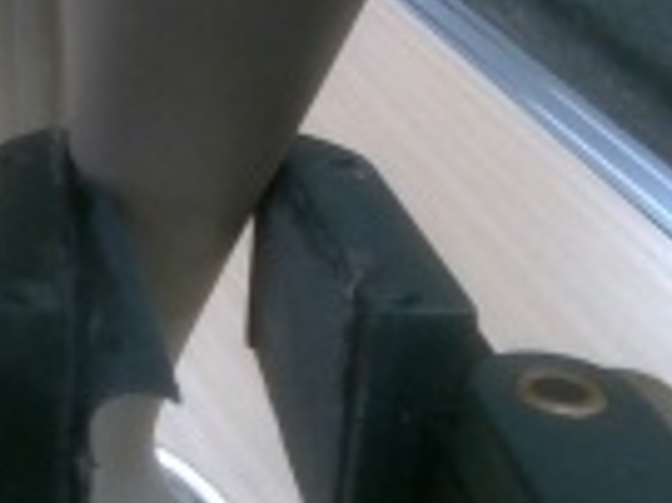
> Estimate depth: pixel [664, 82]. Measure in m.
1.525 m
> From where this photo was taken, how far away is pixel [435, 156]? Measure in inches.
20.5 in
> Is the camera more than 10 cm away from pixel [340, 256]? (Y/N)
N
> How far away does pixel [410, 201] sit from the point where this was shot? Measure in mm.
503 mm
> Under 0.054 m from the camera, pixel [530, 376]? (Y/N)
N
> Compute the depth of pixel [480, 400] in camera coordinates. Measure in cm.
7.4 cm
